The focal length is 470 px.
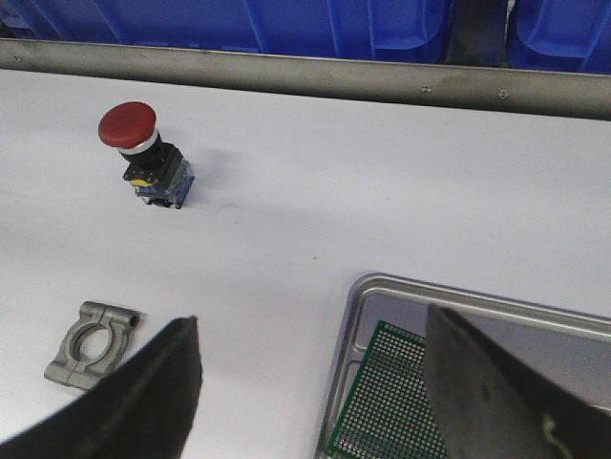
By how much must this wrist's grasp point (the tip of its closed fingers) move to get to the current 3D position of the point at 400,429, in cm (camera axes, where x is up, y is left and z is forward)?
(-7.8, -4.8, 13.0)

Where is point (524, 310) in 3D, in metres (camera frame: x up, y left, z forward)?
(-0.052, -0.126, 0.268)

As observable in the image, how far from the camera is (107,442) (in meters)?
0.067

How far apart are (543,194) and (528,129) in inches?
2.31

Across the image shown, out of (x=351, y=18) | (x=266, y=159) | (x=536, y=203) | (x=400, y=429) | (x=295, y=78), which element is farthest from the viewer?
(x=295, y=78)

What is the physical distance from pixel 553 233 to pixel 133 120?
277 mm

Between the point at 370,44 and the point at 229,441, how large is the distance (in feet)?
0.936

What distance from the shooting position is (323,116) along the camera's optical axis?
0.387 meters

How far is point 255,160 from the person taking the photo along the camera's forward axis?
37.1 cm

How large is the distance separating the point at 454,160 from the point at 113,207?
26.1cm

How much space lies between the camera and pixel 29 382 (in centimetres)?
29.5

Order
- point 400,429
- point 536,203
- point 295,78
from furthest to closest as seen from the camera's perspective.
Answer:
point 295,78 → point 536,203 → point 400,429

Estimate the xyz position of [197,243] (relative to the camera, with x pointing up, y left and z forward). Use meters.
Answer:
(-0.018, 0.075, 0.335)

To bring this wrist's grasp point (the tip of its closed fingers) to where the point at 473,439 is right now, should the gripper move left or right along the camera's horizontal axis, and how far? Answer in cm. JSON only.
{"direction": "right", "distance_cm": 2.9}

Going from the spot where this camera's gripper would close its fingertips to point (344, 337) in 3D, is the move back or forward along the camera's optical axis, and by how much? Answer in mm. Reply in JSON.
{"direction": "forward", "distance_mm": 159}

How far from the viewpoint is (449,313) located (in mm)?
109

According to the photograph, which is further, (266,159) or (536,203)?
(266,159)

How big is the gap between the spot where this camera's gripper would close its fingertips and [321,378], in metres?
0.166

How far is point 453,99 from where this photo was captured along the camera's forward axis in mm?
374

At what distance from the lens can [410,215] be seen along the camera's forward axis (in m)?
0.322

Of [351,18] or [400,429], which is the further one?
[351,18]

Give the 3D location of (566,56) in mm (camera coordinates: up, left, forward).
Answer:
(111, -182, 327)

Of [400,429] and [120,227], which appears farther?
[120,227]

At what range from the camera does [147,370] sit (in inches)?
3.42

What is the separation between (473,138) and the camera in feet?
1.153

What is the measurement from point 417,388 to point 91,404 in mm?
213

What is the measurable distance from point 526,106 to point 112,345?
338mm
